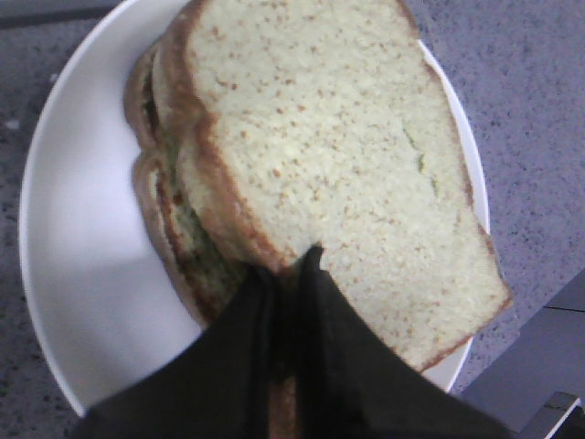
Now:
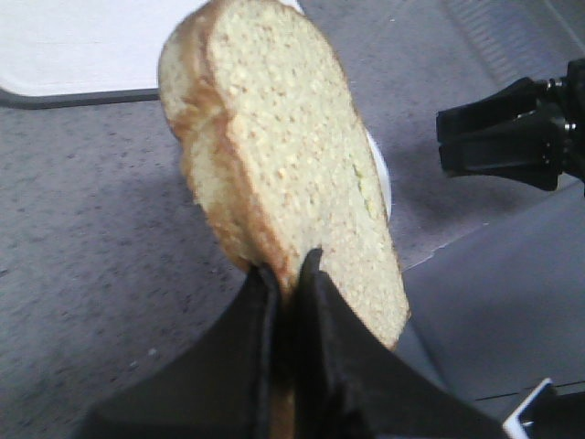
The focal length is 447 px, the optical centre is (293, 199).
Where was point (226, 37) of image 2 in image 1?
moved
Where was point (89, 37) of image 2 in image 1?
out of view
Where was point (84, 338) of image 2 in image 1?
out of view
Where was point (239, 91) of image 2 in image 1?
moved
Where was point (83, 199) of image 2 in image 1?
out of view
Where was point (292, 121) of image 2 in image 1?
moved
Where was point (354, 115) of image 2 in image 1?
moved
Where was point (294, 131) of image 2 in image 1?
moved
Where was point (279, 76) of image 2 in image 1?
moved
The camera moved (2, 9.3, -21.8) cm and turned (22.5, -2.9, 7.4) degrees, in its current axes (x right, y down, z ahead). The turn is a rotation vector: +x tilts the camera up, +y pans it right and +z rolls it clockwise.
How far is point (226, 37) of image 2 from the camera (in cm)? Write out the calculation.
In image 1: it moved, so can't triangulate
Depth: about 11.9 cm
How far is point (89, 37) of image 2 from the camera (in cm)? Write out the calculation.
In image 1: out of view, so can't triangulate
Depth: about 34.5 cm
